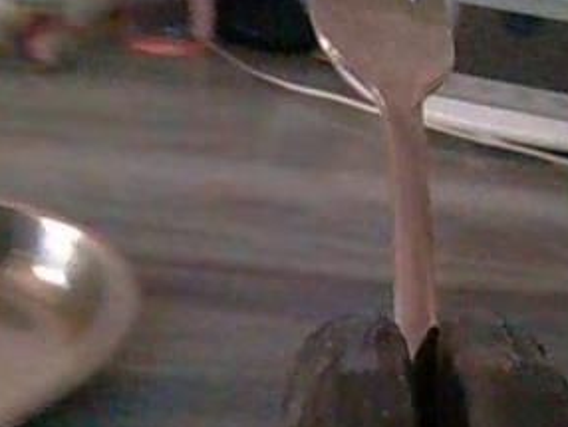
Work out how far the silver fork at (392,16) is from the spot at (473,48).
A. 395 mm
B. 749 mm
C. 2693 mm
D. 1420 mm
A.
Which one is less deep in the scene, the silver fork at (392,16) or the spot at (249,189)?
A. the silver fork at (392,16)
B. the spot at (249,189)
A.
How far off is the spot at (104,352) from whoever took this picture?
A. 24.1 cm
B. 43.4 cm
A.
